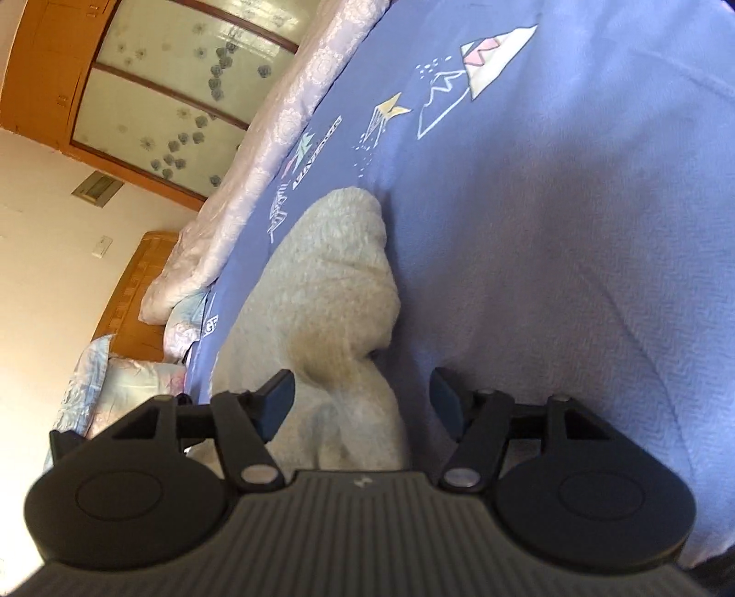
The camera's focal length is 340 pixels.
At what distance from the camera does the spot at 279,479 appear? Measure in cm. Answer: Approx. 5.7 cm
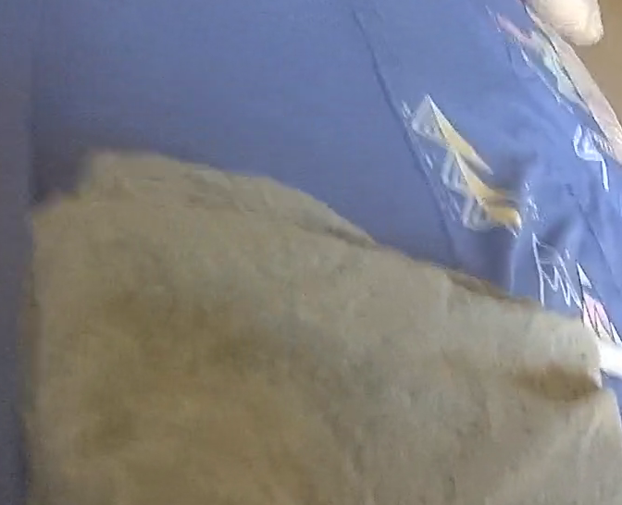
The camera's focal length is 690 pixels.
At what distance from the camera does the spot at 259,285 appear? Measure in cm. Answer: Approx. 24.9 cm
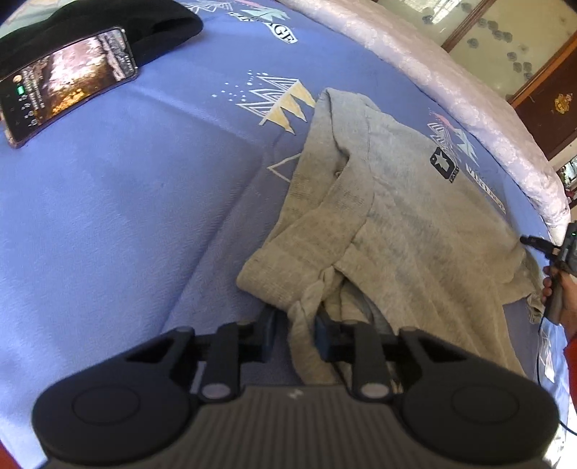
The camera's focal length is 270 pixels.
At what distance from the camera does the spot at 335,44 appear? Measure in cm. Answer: Approx. 49.7 cm
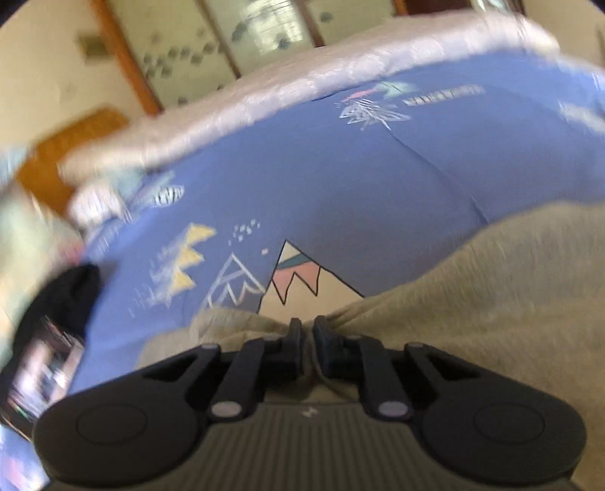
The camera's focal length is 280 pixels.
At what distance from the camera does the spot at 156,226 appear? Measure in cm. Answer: Approx. 44.0 cm
